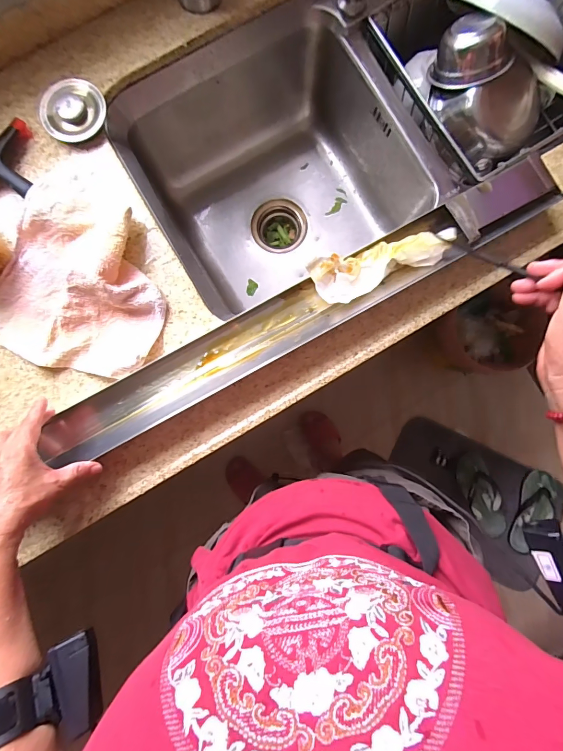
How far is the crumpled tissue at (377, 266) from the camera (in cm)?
44.9
